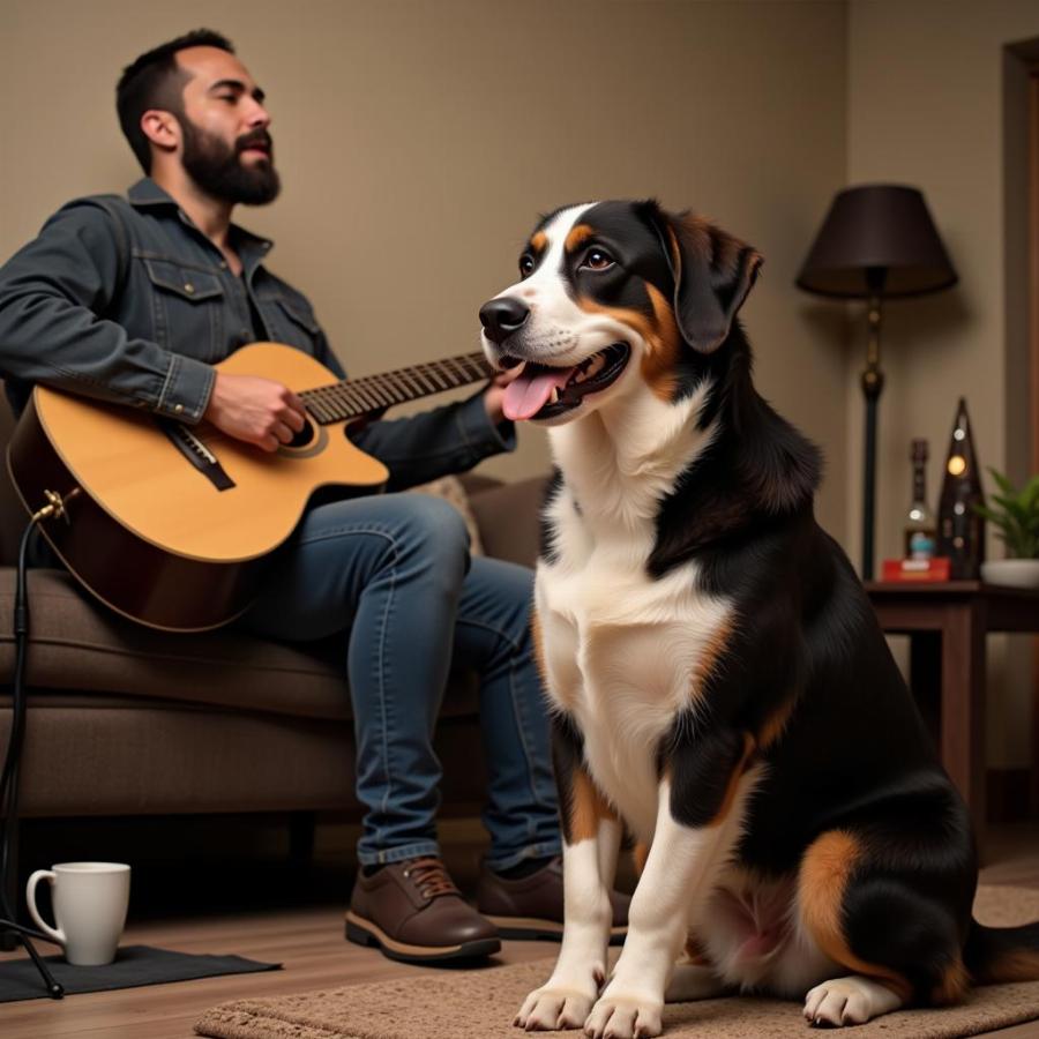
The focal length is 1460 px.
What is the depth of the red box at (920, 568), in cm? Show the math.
Endpoints: (880, 572), (950, 568)
Physical size ≈ 16.1 cm
Size in the image = √((950 − 880)² + (572 − 568)²) = 70 px
Distance = focal length × physical size ÷ size in the image = 1460 × 16.1 ÷ 70 = 335.8 cm
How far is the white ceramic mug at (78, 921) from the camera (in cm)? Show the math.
Endpoints: (25, 900), (129, 900)
Physical size ≈ 11.9 cm
Size in the image = 129 − 25 = 104 px
Distance = focal length × physical size ÷ size in the image = 1460 × 11.9 ÷ 104 = 167.1 cm
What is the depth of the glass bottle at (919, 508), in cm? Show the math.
Endpoints: (919, 438), (919, 560)
Physical size ≈ 29.9 cm
Size in the image = 560 − 438 = 122 px
Distance = focal length × physical size ÷ size in the image = 1460 × 29.9 ÷ 122 = 357.8 cm
